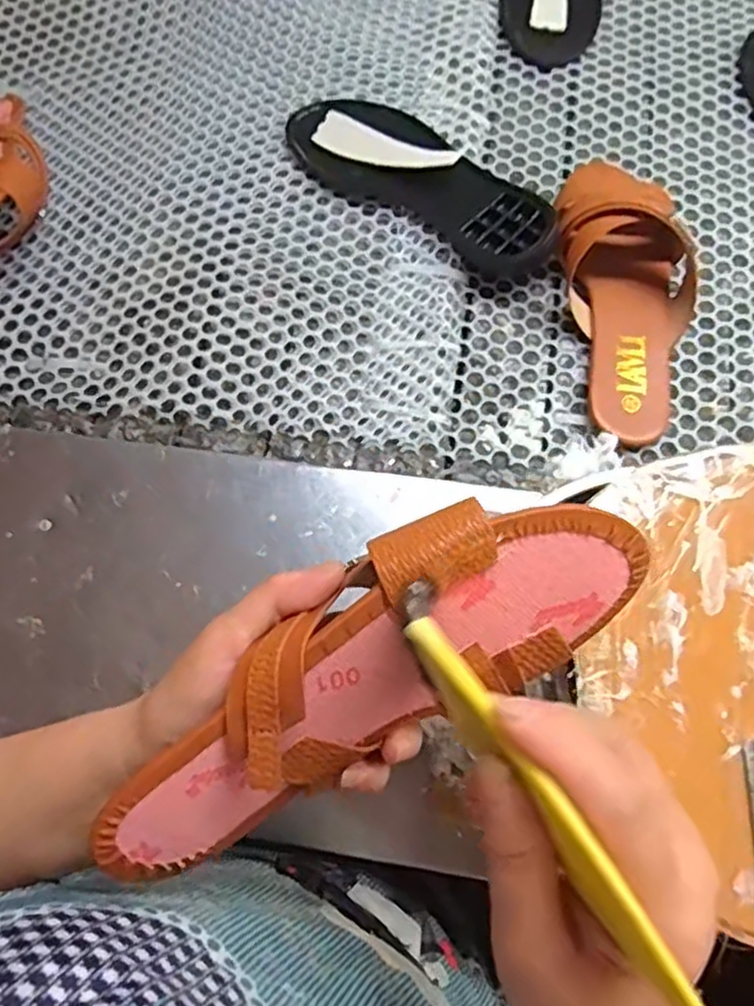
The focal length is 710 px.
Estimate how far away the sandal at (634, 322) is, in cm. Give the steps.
Opposite edges: (612, 164), (639, 447)
Physical size: about 20.5 cm
Apparent size = sqrt((639 - 612)^2 + (447 - 164)^2) = 284 px
Distance from the camera = focal length * physical size / apparent size = 710 * 20.5 / 284 = 51.2 cm
